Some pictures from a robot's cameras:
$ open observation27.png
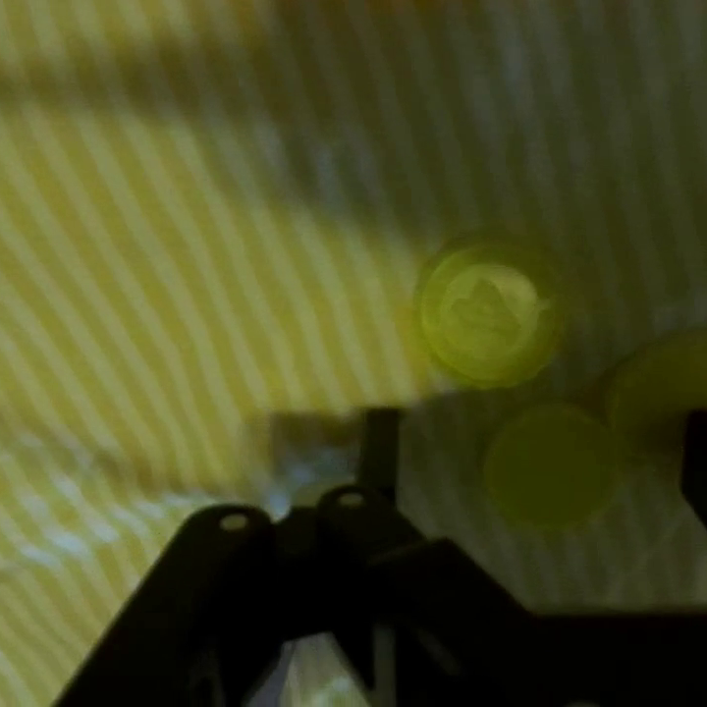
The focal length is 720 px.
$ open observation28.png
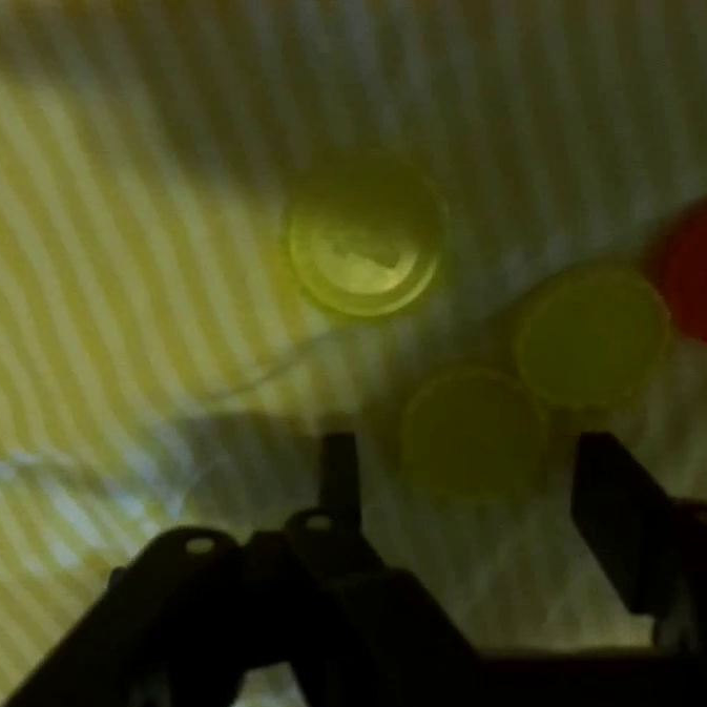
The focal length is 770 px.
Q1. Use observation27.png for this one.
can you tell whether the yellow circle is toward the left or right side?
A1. Right.

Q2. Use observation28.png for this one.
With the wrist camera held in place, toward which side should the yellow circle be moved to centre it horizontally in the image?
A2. Left.

